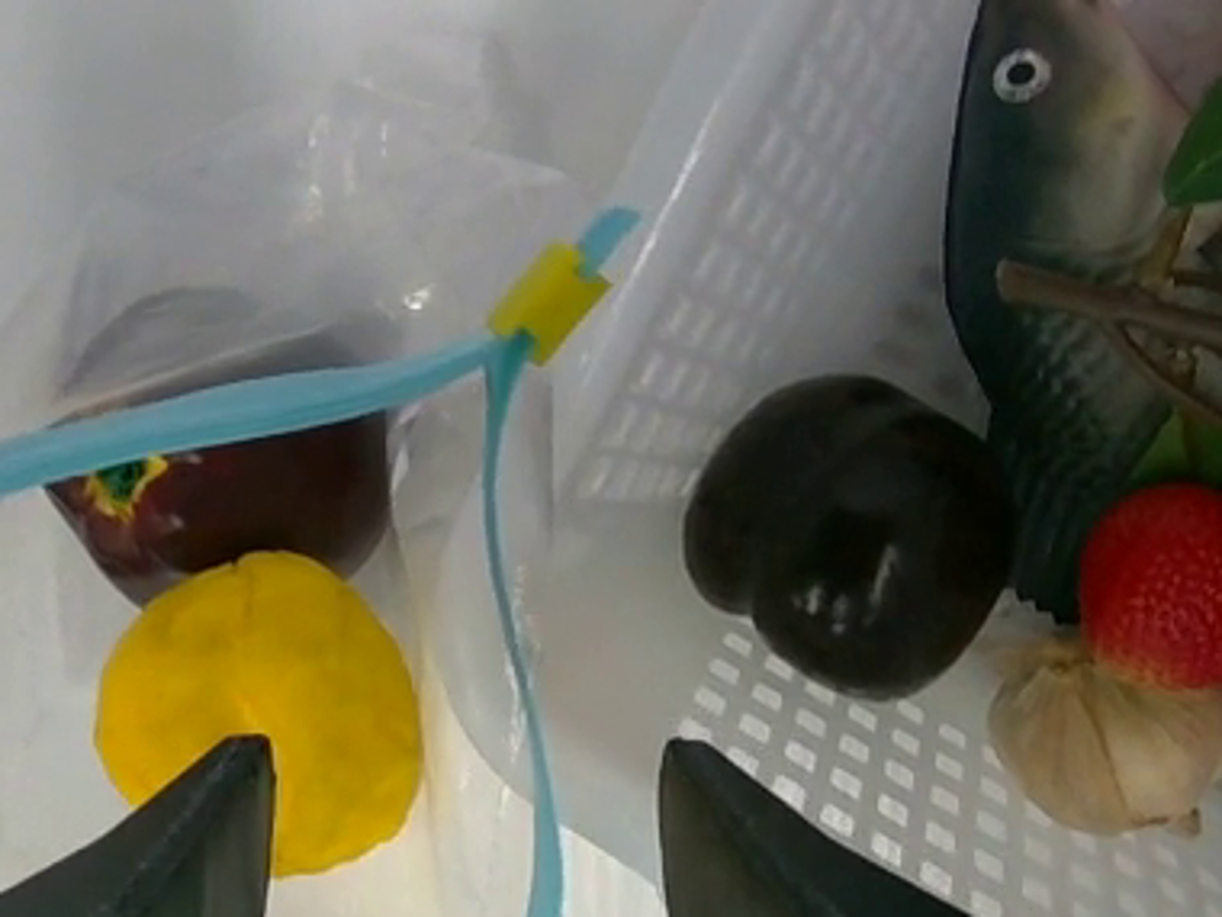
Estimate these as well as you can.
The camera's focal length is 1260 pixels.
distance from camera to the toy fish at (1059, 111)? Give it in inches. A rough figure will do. 9 inches.
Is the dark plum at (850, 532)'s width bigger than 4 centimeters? Yes.
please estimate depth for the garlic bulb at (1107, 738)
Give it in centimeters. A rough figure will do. 24 centimeters.
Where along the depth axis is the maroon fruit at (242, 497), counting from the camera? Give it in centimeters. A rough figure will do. 24 centimeters.
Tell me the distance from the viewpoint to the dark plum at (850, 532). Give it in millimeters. 239 millimeters.
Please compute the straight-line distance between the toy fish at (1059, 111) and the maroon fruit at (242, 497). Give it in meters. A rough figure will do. 0.17 meters.
